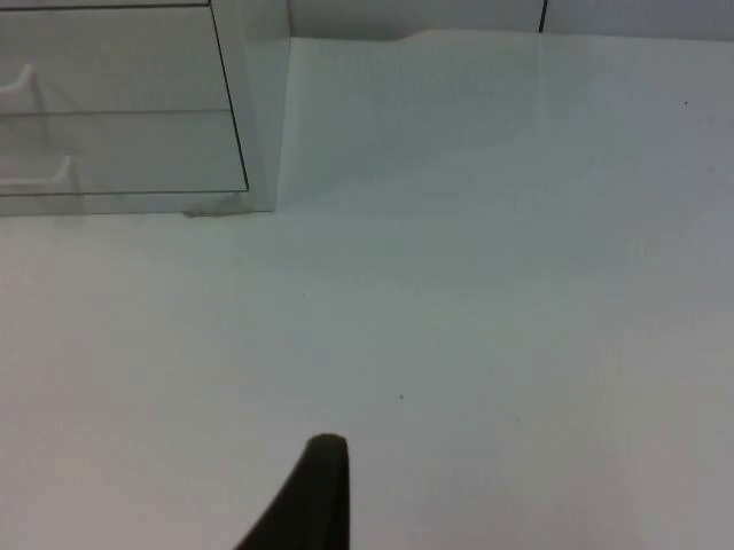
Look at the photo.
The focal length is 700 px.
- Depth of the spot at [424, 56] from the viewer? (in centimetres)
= 70.9
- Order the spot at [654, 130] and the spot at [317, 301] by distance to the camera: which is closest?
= spot at [317, 301]
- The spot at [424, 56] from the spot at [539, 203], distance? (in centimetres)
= 23.5
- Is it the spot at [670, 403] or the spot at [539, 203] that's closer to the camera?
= spot at [670, 403]
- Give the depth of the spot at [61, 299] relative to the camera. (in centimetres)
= 50.5
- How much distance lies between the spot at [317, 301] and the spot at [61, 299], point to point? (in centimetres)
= 18.3
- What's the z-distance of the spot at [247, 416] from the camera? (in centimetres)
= 43.9
